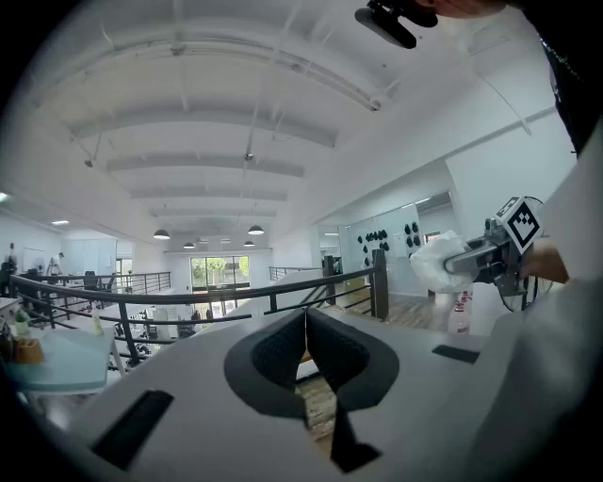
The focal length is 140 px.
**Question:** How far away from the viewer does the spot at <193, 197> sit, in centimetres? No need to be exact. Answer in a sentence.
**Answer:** Along the camera's viewing axis, the spot at <193, 197> is 372 cm out.

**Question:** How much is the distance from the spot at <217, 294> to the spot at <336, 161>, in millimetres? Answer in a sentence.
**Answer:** Taking depth into account, the spot at <217, 294> and the spot at <336, 161> are 2951 mm apart.

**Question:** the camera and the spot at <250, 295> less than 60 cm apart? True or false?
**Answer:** False

